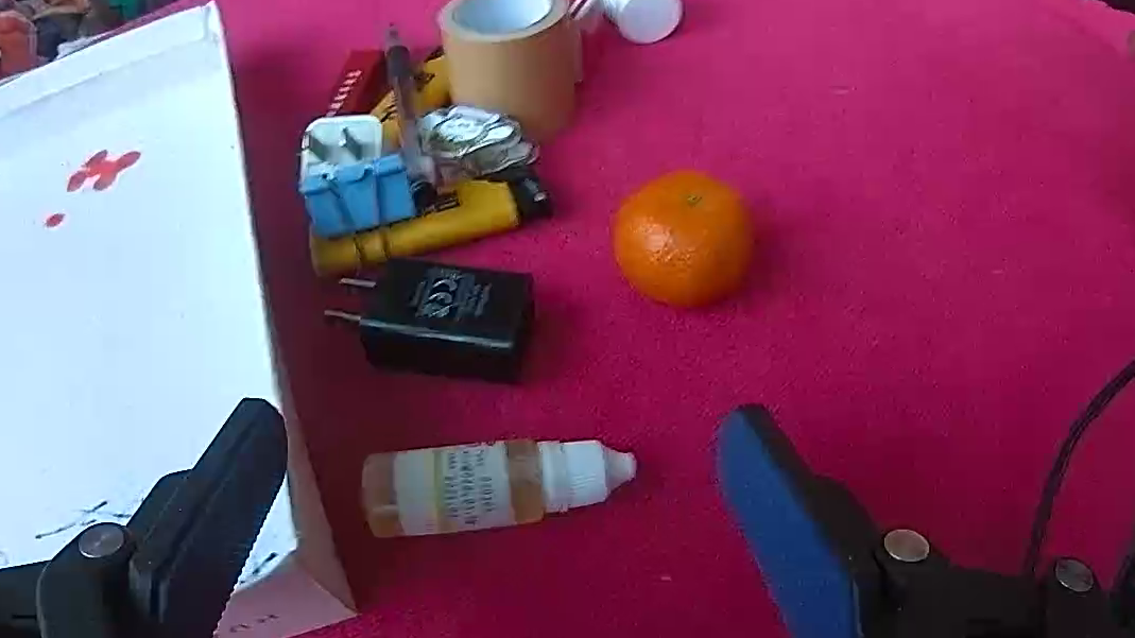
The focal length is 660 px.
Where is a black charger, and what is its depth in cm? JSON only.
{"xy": [451, 315], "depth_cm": 16.9}
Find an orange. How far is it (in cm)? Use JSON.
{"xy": [683, 237], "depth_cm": 17.1}
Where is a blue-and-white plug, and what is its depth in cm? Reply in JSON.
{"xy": [350, 180], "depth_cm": 19.2}
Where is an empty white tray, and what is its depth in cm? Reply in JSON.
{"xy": [12, 315], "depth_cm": 20.3}
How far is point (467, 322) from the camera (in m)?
0.17
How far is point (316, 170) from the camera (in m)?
0.20
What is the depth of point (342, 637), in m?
0.13
